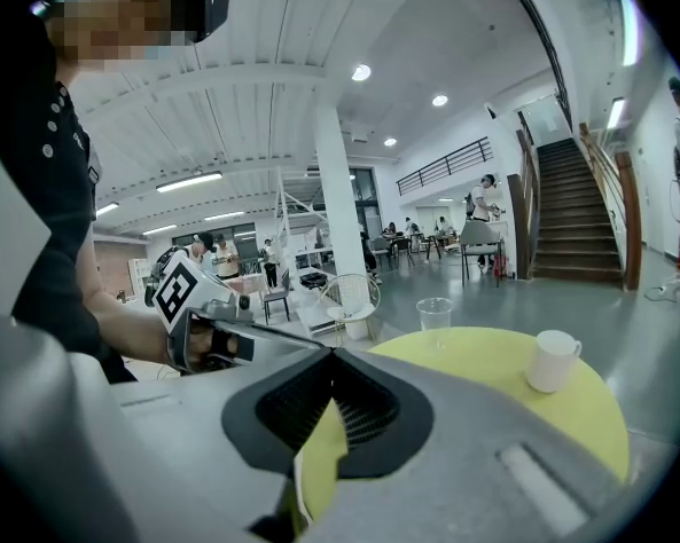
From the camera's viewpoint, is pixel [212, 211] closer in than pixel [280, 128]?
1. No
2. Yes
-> 1
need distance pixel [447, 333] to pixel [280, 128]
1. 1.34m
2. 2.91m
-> 2
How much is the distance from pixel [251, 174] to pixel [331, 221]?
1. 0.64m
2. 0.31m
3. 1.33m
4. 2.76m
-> 4
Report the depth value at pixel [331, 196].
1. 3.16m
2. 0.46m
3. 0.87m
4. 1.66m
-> 4
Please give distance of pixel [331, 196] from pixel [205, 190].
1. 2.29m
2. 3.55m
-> 2
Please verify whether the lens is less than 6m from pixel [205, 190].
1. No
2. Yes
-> 2
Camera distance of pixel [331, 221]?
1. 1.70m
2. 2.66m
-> 1
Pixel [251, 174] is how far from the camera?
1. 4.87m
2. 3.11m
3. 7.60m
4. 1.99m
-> 2
